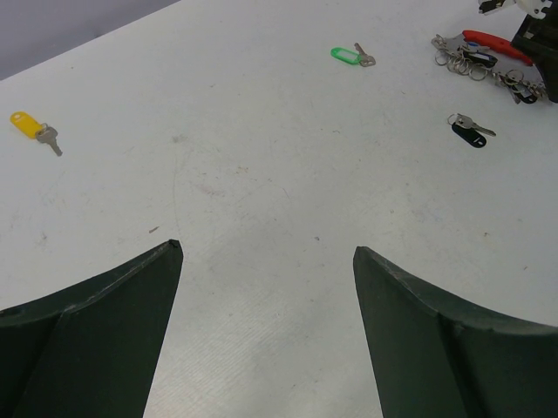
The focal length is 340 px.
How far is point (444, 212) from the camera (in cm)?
39.3
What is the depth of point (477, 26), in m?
0.540
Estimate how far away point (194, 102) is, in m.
0.476
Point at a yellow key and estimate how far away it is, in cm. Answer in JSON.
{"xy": [26, 124], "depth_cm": 44.9}
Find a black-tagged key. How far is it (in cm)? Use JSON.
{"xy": [477, 141], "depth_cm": 43.6}
